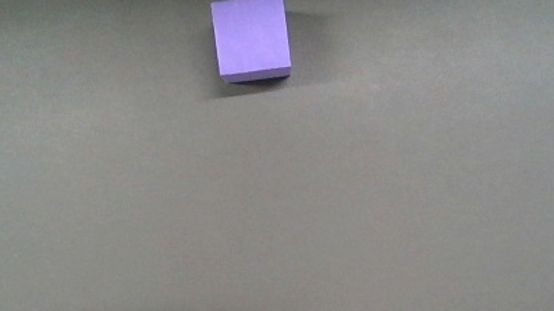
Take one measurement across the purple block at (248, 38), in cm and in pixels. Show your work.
True size ~ 6.2 cm
Edges: (215, 43), (287, 34)
Size in pixels = sqrt((287 - 215)**2 + (43 - 34)**2) = 73 px
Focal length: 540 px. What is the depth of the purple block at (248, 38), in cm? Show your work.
Depth = focal length * true size / size in pixels = 540 * 6.2 / 73 = 45.9 cm
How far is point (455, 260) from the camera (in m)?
0.543
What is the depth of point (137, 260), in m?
0.546
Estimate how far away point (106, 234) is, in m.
0.543
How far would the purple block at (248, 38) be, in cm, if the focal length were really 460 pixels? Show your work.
Depth = focal length * true size / size in pixels = 460 * 6.2 / 73 = 39.1 cm
